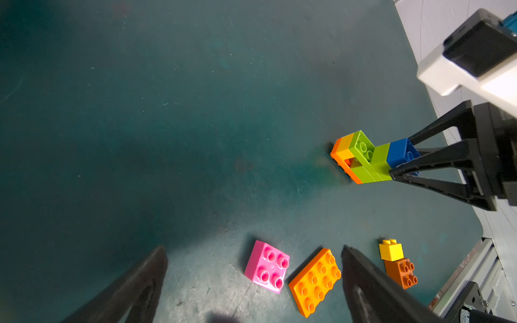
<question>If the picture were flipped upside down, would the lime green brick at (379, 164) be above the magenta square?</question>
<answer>No.</answer>
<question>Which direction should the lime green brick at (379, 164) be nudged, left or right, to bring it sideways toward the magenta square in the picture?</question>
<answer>Left.</answer>
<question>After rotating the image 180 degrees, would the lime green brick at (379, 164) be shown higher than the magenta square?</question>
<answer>No.</answer>
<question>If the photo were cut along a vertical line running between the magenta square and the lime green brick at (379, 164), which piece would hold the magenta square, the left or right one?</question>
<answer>Left.</answer>
